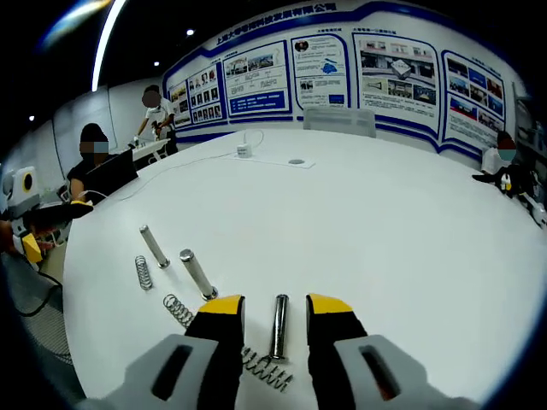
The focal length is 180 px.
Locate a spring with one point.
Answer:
(264, 366)

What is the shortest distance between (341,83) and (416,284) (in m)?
2.12

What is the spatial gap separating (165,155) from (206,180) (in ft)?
7.29

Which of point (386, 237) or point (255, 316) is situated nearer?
point (255, 316)

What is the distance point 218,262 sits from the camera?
7.41 inches

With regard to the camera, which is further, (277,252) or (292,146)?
(292,146)

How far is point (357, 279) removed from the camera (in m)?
0.15

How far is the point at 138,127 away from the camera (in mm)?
3102

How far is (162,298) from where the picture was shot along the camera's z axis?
14.4cm

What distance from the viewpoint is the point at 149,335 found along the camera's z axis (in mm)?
106

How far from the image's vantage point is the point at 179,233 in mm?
236

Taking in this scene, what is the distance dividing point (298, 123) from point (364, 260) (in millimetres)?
2273

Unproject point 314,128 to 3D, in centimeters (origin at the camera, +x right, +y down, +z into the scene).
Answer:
(21.8, -49.0, 96.5)

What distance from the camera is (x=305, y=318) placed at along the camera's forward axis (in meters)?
0.13

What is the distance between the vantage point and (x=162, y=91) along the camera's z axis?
321.2 centimetres

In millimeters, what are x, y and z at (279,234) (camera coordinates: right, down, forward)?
(4, 28, 222)

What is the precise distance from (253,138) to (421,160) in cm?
73.7

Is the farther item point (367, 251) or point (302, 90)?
point (302, 90)
